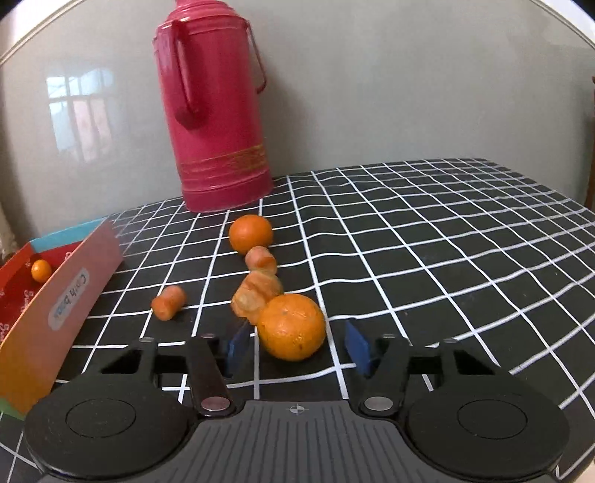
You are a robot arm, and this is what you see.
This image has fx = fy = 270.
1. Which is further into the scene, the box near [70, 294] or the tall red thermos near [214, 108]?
The tall red thermos.
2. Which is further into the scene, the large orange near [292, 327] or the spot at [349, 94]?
The spot at [349, 94].
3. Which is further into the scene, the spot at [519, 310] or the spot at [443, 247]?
The spot at [443, 247].
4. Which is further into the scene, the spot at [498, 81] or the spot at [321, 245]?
The spot at [498, 81].
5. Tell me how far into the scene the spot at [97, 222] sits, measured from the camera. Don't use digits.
Twenty-six centimetres.
